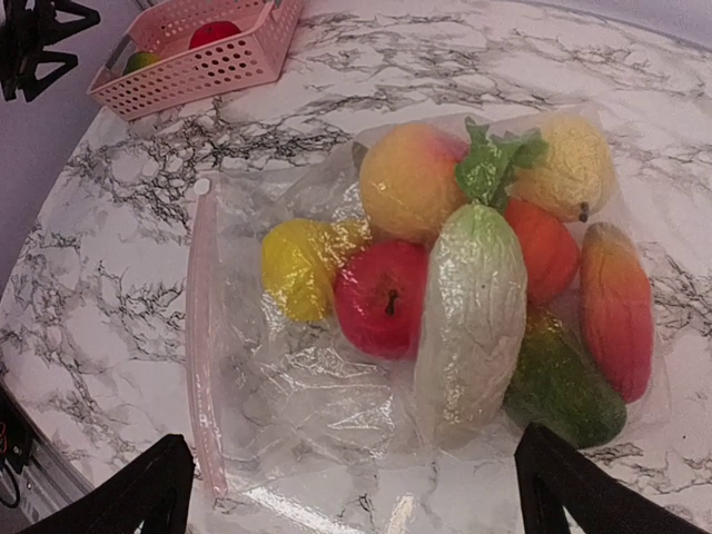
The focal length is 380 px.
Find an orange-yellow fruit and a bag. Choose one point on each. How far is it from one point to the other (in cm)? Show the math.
Orange-yellow fruit: at (412, 191), depth ≈ 20.1 cm
Bag: at (357, 334), depth ≈ 22.6 cm
Difference across the image ≈ 8.5 cm
Depth difference = 22.6 - 20.1 = 2.5 cm
Total distance = √(difference across the image² + depth difference²) = √(8.5² + 2.5²) = 8.9 cm
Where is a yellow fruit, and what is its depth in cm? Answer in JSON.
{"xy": [572, 184], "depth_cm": 18.3}
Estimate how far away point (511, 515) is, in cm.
20.5
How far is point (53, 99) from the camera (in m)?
0.513
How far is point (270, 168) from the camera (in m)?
0.370
